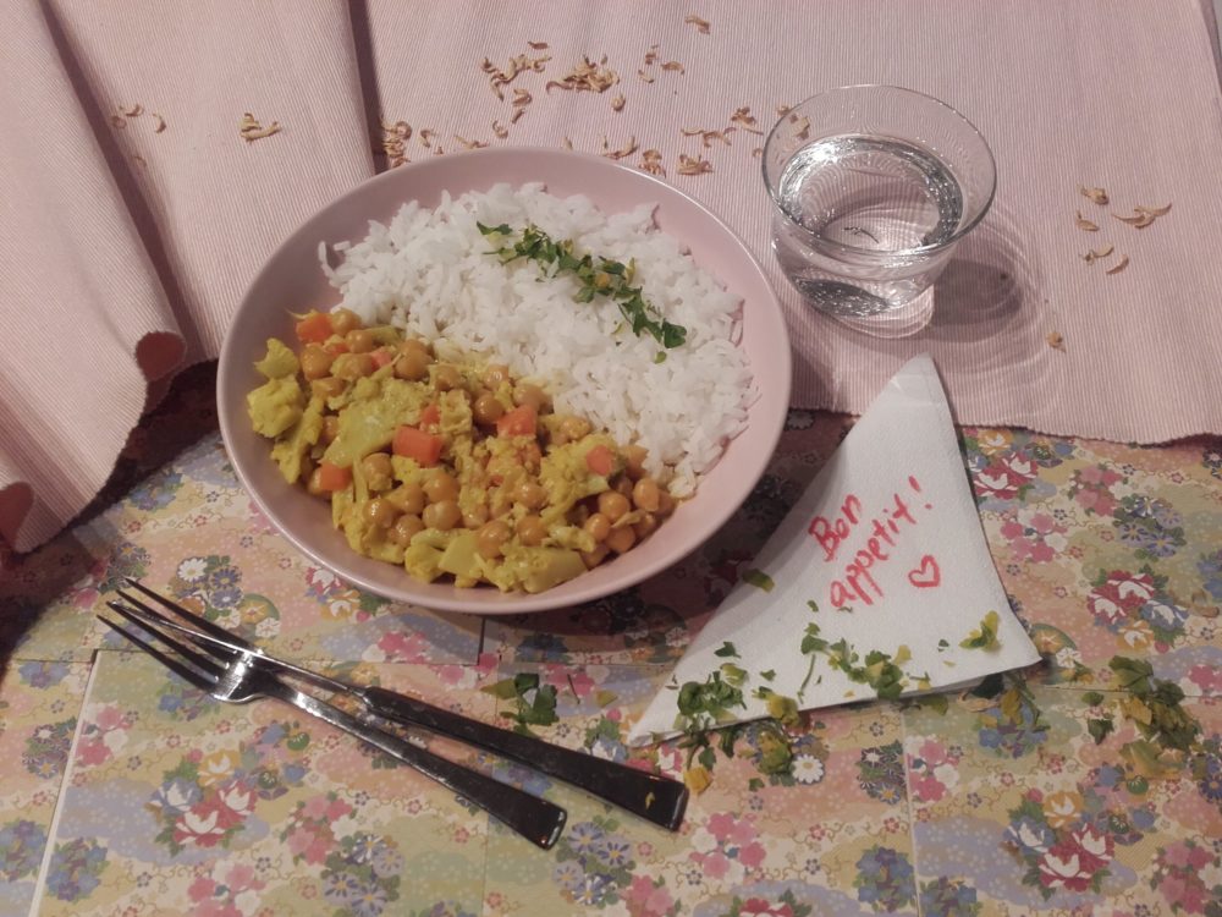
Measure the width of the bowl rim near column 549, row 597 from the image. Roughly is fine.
20 centimeters
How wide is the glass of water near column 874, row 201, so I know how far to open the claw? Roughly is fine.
9 centimeters
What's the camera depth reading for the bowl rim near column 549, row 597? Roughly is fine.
46 centimeters
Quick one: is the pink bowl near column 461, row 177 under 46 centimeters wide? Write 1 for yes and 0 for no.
1
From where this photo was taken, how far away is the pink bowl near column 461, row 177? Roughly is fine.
54 centimeters
